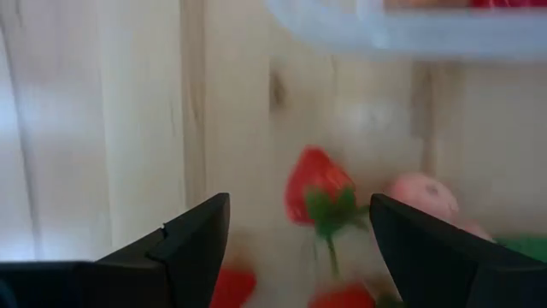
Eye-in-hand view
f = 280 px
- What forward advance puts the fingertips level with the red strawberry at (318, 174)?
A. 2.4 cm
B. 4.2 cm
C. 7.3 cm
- A
